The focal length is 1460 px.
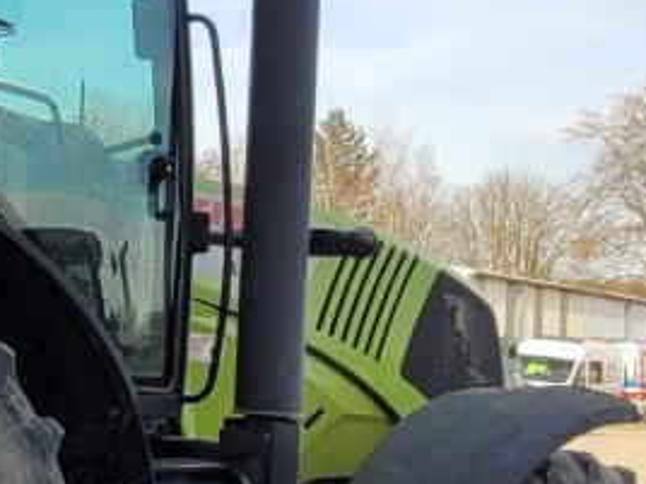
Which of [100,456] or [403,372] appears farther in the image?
[403,372]

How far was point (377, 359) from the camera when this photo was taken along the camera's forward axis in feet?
16.0

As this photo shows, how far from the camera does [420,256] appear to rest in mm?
5060

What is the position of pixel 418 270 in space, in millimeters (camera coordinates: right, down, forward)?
(301, 99, 5051)

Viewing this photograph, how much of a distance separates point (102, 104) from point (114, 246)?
1.23 ft

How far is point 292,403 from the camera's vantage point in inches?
153

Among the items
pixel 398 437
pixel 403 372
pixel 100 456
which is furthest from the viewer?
pixel 403 372

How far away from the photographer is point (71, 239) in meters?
3.69

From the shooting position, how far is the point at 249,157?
155 inches

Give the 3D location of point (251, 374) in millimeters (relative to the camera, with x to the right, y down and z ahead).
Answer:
(-185, 346, 3879)

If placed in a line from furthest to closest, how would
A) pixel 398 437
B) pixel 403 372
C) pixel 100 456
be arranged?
pixel 403 372 > pixel 398 437 > pixel 100 456

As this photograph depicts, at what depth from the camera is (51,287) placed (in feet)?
10.3

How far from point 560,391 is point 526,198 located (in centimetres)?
5334

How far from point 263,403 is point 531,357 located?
38.0m

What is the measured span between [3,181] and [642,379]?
1565 inches

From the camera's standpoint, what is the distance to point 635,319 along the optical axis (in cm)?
5270

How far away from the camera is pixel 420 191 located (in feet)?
180

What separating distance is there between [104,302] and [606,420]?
1525mm

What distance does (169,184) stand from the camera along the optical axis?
3924 millimetres

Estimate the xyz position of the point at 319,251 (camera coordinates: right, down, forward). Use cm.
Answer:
(-2, 3, 454)

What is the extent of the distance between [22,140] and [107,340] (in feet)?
2.29
